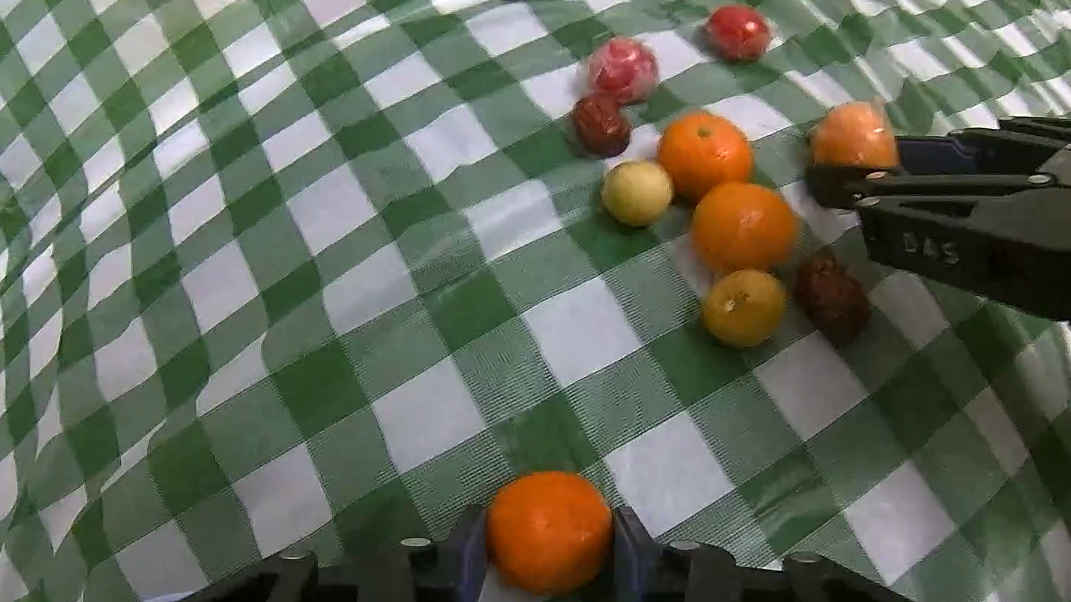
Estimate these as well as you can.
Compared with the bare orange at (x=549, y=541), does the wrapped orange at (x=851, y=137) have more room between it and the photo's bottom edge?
yes

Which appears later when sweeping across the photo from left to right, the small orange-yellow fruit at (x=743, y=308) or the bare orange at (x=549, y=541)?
the small orange-yellow fruit

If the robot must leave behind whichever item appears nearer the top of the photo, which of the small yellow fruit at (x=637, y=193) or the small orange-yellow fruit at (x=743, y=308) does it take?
the small orange-yellow fruit

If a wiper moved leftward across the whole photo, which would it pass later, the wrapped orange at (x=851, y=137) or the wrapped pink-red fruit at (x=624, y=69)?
the wrapped pink-red fruit

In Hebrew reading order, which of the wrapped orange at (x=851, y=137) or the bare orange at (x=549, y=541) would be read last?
the bare orange

